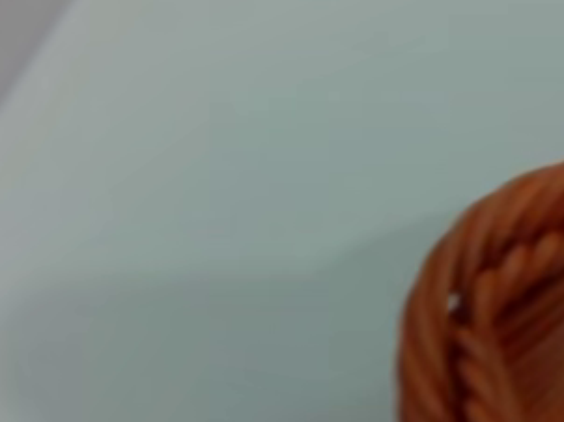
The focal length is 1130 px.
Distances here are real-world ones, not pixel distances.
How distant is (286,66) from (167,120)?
3.4 centimetres

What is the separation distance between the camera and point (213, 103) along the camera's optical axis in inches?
11.90

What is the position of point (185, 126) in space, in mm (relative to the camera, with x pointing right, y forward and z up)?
(-25, 302, 22)

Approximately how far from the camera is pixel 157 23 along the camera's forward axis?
31.3 cm

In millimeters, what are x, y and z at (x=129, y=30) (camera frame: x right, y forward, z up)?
(-41, 314, 48)

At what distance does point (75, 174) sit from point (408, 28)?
0.310 ft

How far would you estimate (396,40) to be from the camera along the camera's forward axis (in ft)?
0.975

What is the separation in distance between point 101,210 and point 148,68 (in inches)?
1.62

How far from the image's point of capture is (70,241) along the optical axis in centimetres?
29.7

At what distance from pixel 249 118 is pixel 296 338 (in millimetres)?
61

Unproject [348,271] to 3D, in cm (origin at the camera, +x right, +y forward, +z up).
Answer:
(1.6, 27.9, -1.5)

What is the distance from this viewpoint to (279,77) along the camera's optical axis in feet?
0.987

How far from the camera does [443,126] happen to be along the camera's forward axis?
286 mm

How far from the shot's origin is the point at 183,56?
0.309 metres

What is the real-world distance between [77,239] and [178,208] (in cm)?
2.8

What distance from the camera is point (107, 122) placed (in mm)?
306

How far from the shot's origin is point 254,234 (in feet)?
0.944
